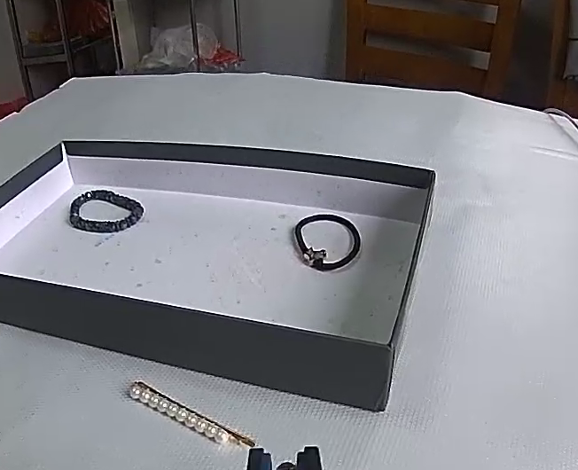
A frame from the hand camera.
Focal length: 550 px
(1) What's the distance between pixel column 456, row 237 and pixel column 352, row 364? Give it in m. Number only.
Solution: 0.165
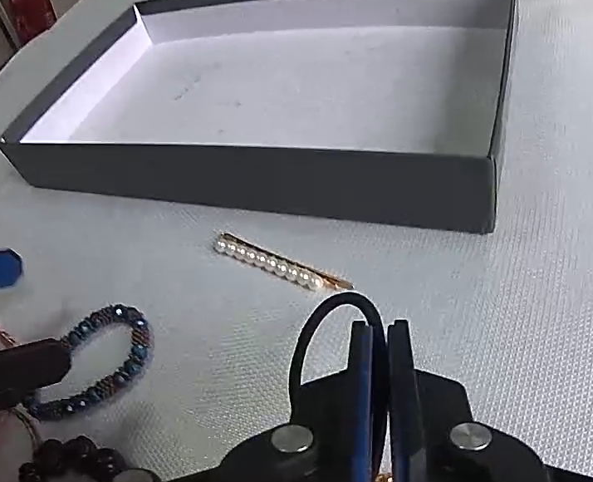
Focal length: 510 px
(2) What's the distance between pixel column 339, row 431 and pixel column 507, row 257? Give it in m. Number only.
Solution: 0.124
